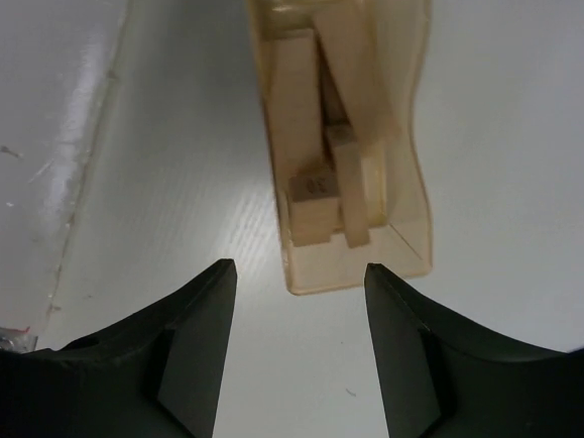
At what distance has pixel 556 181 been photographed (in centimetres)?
27.0

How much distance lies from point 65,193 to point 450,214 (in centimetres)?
25.0

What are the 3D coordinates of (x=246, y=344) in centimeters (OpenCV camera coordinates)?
(-3.4, 9.3, 29.4)

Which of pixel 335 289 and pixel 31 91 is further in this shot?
pixel 335 289

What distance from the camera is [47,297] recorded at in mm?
266

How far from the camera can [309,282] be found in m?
0.281

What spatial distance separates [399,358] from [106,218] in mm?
213

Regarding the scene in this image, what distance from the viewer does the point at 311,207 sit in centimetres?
20.7

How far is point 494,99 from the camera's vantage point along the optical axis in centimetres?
24.7

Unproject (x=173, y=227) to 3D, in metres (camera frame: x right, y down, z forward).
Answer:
(-0.076, 0.006, 0.259)

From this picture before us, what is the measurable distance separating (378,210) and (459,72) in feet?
0.325

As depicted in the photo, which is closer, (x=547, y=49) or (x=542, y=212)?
(x=547, y=49)

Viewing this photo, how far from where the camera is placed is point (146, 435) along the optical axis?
0.238 feet

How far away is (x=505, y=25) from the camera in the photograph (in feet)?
0.763

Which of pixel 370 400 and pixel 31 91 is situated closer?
pixel 31 91

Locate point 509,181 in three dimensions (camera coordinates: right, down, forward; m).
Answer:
(0.150, -0.026, 0.267)

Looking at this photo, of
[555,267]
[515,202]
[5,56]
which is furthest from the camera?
[555,267]

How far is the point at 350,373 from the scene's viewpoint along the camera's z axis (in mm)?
311

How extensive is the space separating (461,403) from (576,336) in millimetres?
337

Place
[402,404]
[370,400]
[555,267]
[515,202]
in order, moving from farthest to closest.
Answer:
[370,400] → [555,267] → [515,202] → [402,404]

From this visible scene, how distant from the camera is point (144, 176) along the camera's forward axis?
24.6 cm

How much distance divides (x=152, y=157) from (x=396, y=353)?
19.3 centimetres

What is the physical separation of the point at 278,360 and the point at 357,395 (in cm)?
7.5
